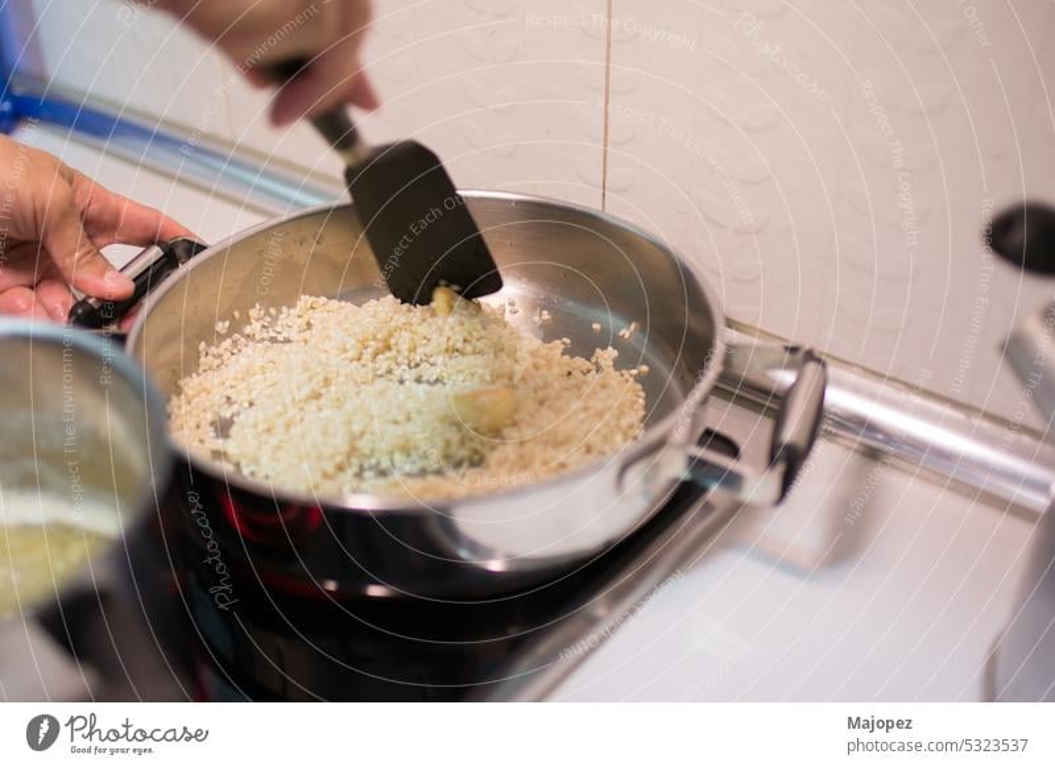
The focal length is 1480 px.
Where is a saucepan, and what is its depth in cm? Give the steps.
Pixel: (499, 519)
Edges: (82, 319), (820, 393)
Span in the image = sqrt((820 - 82)^2 + (393 - 319)^2) = 742 px
Physical span: about 32.9 cm
Distance = focal length * physical span / span in the image = 1480 * 32.9 / 742 = 65.6 cm
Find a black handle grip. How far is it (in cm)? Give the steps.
Pixel: (799, 418)
Edges: (781, 498), (815, 355)
Span in the image = sqrt((815 - 781)^2 + (498 - 355)^2) = 147 px
Physical span: about 6.5 cm
Distance = focal length * physical span / span in the image = 1480 * 6.5 / 147 = 65.4 cm
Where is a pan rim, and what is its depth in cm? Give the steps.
Pixel: (368, 501)
Edges: (147, 374), (722, 364)
Span in the image = sqrt((722 - 147)^2 + (374 - 364)^2) = 575 px
Physical span: about 23.8 cm
Distance = focal length * physical span / span in the image = 1480 * 23.8 / 575 = 61.3 cm
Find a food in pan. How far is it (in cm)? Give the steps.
Pixel: (402, 399)
Edges: (177, 396), (644, 403)
Span in the image = sqrt((644 - 177)^2 + (403 - 396)^2) = 467 px
Physical span: about 22.4 cm
Distance = focal length * physical span / span in the image = 1480 * 22.4 / 467 = 71.0 cm
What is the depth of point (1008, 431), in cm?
74.6
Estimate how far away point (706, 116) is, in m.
0.778
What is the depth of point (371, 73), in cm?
87.6
